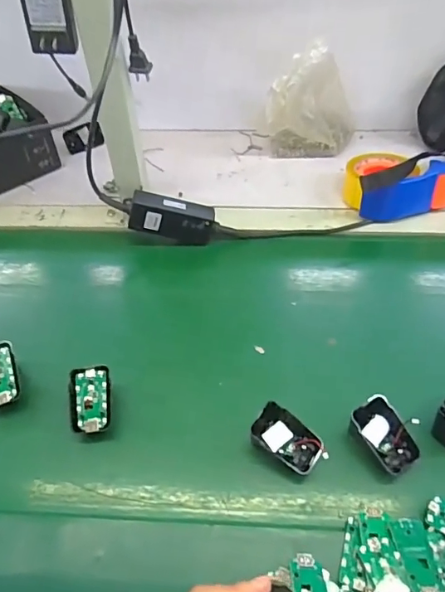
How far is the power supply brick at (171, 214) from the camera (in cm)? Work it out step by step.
Edges: (130, 209), (212, 229)
Actual size ≈ 11.7 cm
Size in pixels = √((212 - 130)² + (229 - 209)²) = 84 px
Focal length ≈ 460 px
Distance = focal length · actual size / size in pixels = 460 · 11.7 / 84 = 64.1 cm
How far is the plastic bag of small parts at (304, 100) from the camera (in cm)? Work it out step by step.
Edges: (316, 41), (316, 157)
Actual size ≈ 19.0 cm
Size in pixels = 157 - 41 = 116 px
Distance = focal length · actual size / size in pixels = 460 · 19.0 / 116 = 75.3 cm
